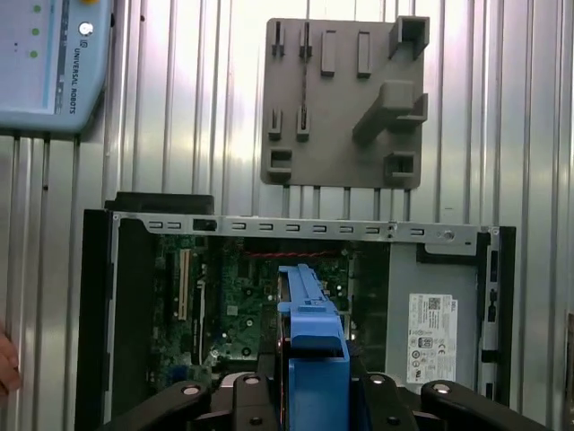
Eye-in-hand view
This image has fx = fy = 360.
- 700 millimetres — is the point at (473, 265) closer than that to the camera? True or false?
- true
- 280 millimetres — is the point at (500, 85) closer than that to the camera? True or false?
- false
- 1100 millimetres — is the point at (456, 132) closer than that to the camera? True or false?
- true
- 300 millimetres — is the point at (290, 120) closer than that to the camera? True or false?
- false
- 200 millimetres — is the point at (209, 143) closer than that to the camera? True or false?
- false
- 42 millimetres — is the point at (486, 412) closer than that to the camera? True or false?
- false
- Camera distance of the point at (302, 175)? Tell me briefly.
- Its depth is about 463 millimetres.
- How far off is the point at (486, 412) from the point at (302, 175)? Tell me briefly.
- 383 millimetres or so.
